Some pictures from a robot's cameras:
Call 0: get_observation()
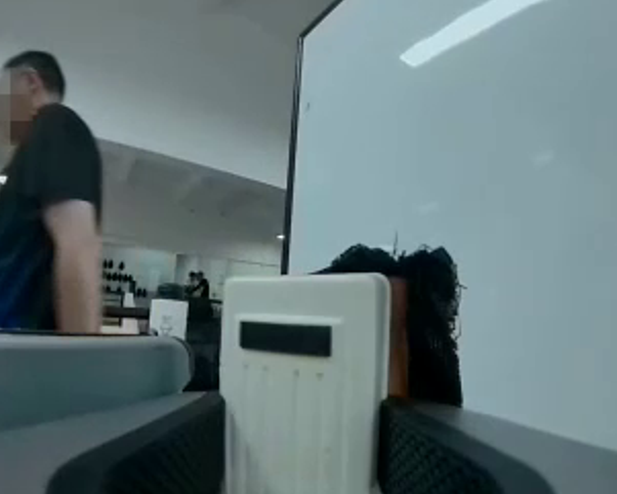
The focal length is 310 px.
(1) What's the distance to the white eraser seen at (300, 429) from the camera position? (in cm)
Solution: The scene depth at the white eraser seen at (300, 429) is 8 centimeters.
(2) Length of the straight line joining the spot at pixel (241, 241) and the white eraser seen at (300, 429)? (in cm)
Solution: A straight line from the spot at pixel (241, 241) to the white eraser seen at (300, 429) would be 550 centimeters long.
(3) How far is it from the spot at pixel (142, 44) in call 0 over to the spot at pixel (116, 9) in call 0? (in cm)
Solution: The 3D distance between the spot at pixel (142, 44) in call 0 and the spot at pixel (116, 9) in call 0 comes to 38 centimeters.
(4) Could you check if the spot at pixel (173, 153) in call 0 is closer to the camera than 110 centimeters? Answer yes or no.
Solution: no
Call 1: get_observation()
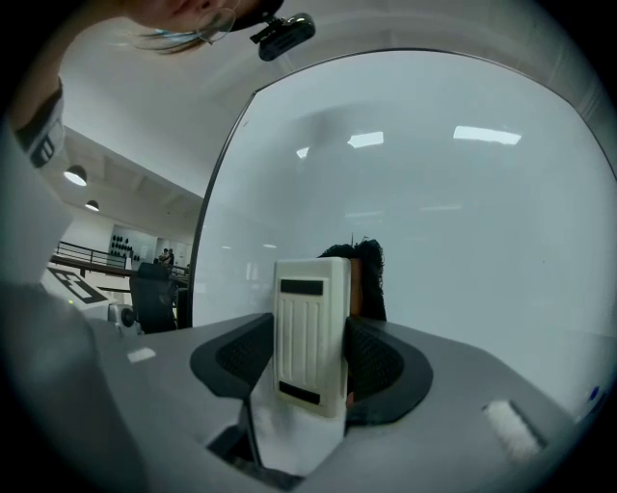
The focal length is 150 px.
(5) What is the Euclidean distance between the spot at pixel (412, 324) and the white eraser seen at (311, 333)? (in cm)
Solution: The actual distance between the spot at pixel (412, 324) and the white eraser seen at (311, 333) is close to 8 centimeters.
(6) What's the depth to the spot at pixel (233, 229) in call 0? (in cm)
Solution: In camera coordinates, the spot at pixel (233, 229) in call 0 has a depth of 530 centimeters.
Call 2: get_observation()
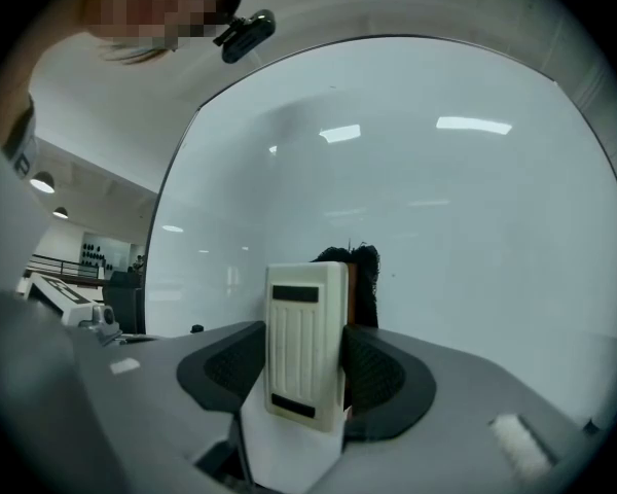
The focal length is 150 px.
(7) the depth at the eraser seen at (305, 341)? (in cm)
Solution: Looking through the camera, the eraser seen at (305, 341) is about 8 centimeters away.
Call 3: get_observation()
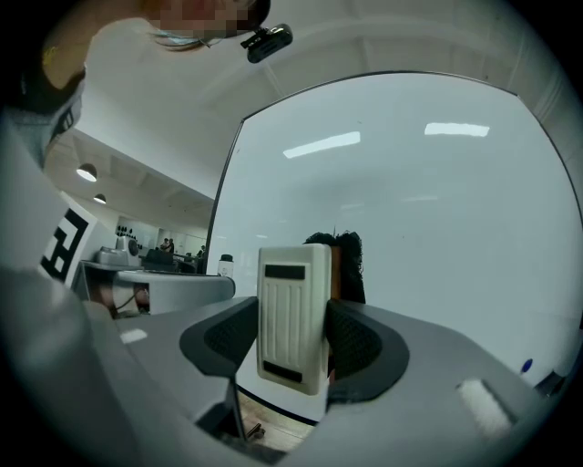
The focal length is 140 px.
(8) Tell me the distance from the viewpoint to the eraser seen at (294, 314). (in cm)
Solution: The distance from the camera to the eraser seen at (294, 314) is 8 centimeters.
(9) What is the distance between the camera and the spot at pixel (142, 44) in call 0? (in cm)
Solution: The spot at pixel (142, 44) in call 0 sits 215 centimeters from the camera.
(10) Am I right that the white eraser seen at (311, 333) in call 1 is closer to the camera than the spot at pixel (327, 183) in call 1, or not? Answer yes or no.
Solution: yes
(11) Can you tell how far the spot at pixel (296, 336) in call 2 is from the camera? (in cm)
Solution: The spot at pixel (296, 336) in call 2 appears at a camera distance of 8 centimeters.
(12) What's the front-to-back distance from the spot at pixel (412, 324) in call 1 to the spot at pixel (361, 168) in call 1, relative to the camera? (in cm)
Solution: Taking the spot at pixel (412, 324) in call 1 as the reference, the spot at pixel (361, 168) in call 1 is farther away by 4 centimeters.
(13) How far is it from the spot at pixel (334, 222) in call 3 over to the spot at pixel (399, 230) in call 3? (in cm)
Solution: Measured in 3D, the distance from the spot at pixel (334, 222) in call 3 to the spot at pixel (399, 230) in call 3 is 10 centimeters.
